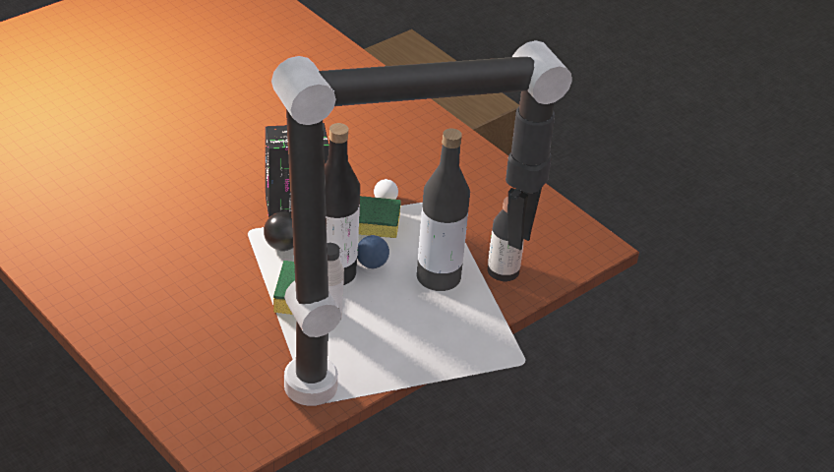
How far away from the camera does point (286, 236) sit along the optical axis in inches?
101.57

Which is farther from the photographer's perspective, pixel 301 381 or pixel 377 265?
pixel 377 265

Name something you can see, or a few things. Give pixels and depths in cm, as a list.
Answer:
- bottle (501, 253): 256.1 cm

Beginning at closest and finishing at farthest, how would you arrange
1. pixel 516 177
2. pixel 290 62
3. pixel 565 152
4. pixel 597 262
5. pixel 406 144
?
pixel 290 62 < pixel 516 177 < pixel 597 262 < pixel 406 144 < pixel 565 152

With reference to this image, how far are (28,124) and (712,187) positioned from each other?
216.8cm

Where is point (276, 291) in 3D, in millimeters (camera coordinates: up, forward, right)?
(-90, 2490, -228)

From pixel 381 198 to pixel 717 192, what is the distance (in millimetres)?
1877

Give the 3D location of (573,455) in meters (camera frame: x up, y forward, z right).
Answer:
(-0.510, 3.554, 0.364)

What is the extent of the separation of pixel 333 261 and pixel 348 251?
10.9cm

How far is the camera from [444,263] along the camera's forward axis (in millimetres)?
2530

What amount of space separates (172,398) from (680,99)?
8.801 ft

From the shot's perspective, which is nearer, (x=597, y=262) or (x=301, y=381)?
(x=301, y=381)

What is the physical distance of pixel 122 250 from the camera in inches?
102.38

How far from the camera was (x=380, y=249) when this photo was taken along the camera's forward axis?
2568mm

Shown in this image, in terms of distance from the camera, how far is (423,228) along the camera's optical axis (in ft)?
8.229

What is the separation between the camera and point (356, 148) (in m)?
2.853

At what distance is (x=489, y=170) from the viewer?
282.8 cm

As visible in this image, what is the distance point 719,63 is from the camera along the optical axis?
483.3 cm
